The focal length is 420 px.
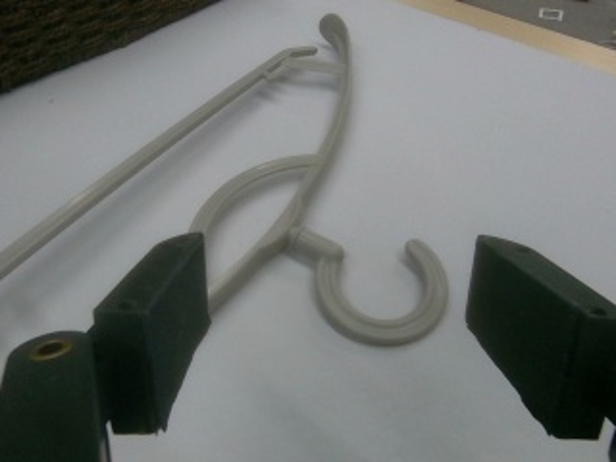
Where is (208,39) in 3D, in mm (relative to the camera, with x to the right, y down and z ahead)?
(-90, -173, 375)

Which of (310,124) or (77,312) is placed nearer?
(77,312)

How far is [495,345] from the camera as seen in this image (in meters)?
0.092

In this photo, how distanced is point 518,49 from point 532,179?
173mm

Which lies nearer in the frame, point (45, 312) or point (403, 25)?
point (45, 312)

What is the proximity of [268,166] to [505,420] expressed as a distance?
0.178 m

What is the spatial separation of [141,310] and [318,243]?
15.2cm

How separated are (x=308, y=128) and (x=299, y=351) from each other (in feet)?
0.538

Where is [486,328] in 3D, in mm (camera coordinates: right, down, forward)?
(41, 22, 96)

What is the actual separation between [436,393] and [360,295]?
55mm

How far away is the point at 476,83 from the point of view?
33.2 centimetres

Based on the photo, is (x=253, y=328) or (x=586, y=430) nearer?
(x=586, y=430)

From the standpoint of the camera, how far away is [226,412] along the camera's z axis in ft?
0.562

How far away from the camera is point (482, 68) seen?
0.346 metres

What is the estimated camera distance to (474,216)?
242 millimetres

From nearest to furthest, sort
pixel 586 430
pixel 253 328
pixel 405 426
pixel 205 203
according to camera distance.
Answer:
pixel 586 430
pixel 405 426
pixel 253 328
pixel 205 203

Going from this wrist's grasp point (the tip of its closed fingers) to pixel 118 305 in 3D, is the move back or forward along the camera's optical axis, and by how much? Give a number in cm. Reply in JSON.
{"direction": "back", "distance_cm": 4.4}

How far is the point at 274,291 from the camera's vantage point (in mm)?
208

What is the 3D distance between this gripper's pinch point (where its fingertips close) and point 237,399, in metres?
0.096

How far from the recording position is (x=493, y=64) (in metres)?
0.351

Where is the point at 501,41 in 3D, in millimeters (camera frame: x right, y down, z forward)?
(174, -171, 377)

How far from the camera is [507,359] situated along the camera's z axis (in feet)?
0.290

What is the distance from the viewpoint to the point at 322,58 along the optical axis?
35.5cm

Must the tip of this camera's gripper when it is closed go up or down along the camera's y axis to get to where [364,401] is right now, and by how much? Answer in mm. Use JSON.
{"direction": "down", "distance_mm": 65}

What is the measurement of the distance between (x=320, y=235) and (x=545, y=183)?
150 mm

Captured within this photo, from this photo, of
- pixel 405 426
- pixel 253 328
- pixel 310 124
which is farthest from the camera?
pixel 310 124

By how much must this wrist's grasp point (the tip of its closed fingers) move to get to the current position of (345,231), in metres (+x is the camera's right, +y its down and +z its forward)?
(0.014, -0.006, 0.121)
